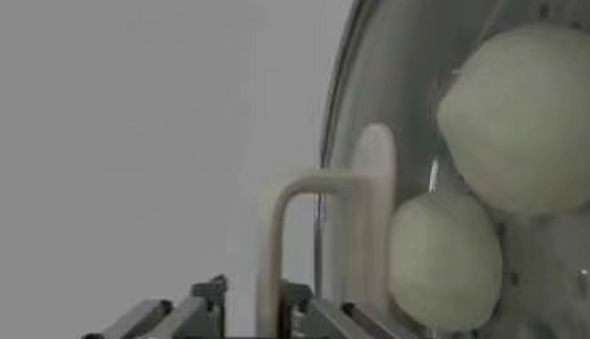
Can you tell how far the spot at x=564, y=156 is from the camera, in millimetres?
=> 198 mm.
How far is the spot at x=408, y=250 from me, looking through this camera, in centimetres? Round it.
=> 29 cm.
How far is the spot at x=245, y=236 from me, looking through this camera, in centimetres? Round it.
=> 47 cm.
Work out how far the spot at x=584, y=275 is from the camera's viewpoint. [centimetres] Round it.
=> 23 cm.
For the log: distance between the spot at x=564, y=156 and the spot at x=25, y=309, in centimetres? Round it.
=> 43 cm.
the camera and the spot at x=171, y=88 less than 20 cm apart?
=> No.
